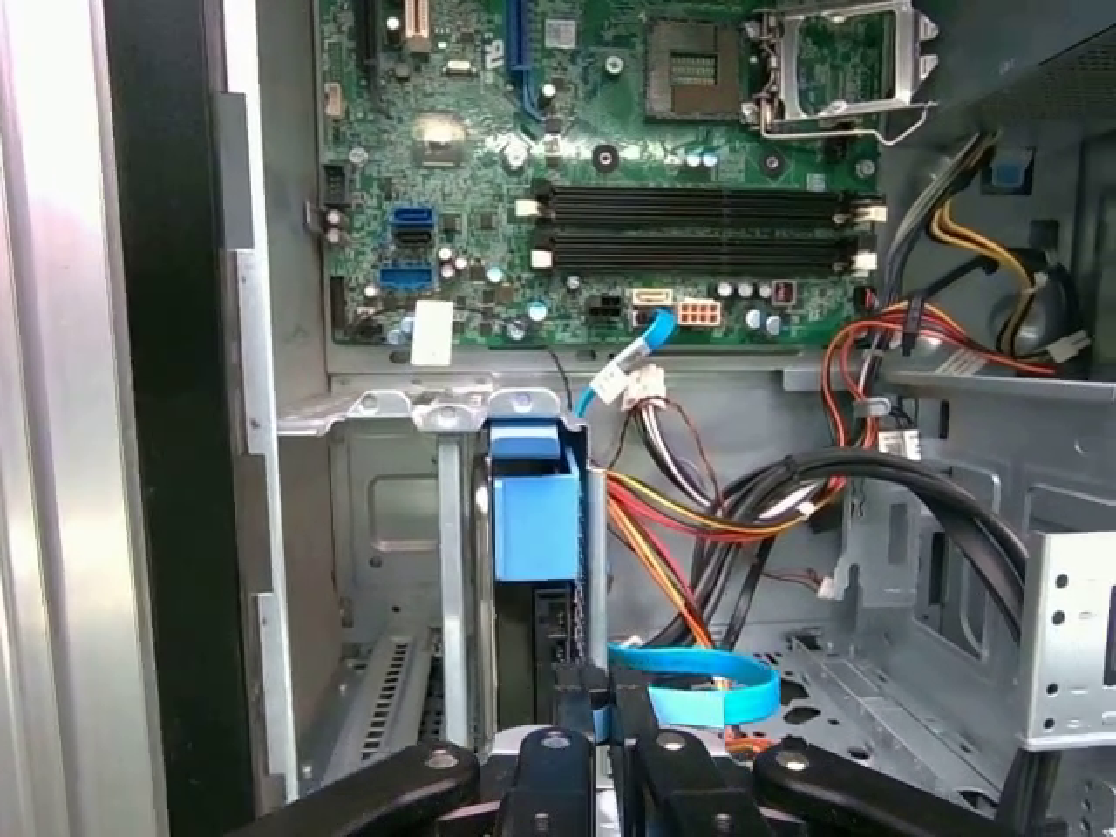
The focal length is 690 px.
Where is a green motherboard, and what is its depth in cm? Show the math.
Location: (485, 122)
Edge pixels: (323, 174), (874, 174)
Size in pixels = 874 - 323 = 551 px
True size ≈ 24.3 cm
Distance = focal length * true size / size in pixels = 690 * 24.3 / 551 = 30.4 cm
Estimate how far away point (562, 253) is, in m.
0.299
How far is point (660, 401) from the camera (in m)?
0.308
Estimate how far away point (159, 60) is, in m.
0.136
